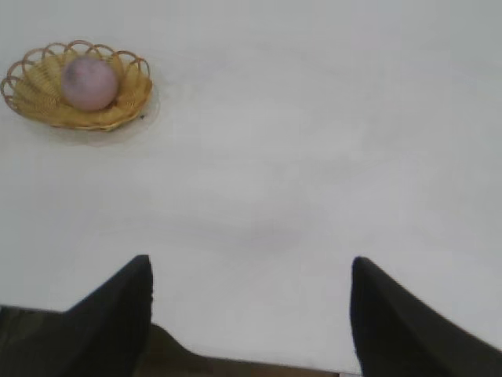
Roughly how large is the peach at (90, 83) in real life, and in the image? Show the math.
Physical size ≈ 6.5 cm
Endpoints: (90, 55), (90, 111)
Size in pixels = 111 - 55 = 56 px
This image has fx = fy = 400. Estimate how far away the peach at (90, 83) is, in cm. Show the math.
Depth = focal length * physical size / size in pixels = 400 * 6.5 / 56 = 46.4 cm
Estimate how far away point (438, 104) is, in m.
0.487
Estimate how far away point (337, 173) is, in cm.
43.9
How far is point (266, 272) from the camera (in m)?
0.383
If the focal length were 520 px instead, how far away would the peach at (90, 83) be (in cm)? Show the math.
Depth = focal length * physical size / size in pixels = 520 * 6.5 / 56 = 60.4 cm
